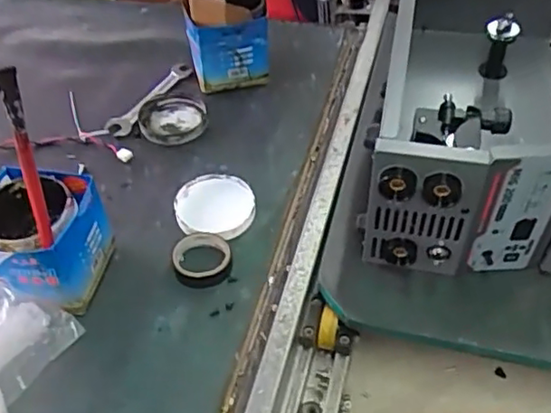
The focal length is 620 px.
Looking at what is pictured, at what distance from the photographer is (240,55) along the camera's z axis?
30.20 inches

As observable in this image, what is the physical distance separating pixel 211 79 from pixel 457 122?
35.3 cm

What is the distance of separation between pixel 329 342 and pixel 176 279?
6.41 inches

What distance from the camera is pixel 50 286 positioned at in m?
0.55

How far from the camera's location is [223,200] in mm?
670

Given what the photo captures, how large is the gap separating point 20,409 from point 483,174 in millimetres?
437

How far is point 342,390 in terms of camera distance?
0.60 meters

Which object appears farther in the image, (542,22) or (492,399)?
(542,22)

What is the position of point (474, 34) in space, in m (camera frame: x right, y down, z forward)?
(0.221, -0.191, 0.690)

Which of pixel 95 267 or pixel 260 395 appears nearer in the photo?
pixel 260 395

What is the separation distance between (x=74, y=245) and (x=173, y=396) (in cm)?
16.1

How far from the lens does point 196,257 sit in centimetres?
63.6

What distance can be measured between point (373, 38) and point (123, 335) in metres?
0.56

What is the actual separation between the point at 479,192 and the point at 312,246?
18.3 centimetres

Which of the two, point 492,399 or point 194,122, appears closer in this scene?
point 492,399

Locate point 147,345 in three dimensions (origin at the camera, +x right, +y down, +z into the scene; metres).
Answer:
(-0.118, 0.129, 0.571)

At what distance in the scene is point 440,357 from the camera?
63.2 centimetres

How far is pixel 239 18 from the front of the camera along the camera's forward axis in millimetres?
742

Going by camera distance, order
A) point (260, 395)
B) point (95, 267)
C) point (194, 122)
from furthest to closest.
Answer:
point (194, 122) → point (95, 267) → point (260, 395)

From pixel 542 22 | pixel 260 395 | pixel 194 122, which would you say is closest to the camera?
pixel 260 395

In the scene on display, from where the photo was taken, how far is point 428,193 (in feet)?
1.71

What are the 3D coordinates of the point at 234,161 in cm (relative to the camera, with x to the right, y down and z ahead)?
(-4.9, -5.4, 74.1)

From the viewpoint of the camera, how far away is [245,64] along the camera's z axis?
0.78m
